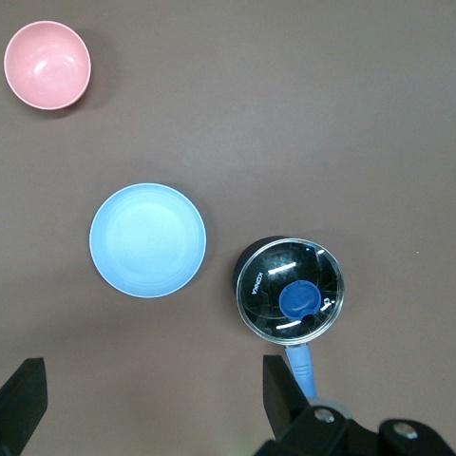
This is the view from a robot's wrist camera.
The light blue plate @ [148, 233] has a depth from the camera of 65.5 centimetres.
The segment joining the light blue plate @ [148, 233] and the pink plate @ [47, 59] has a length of 34.0 centimetres.
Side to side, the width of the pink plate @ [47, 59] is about 13.6 centimetres.
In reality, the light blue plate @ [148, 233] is 20.1 centimetres wide.
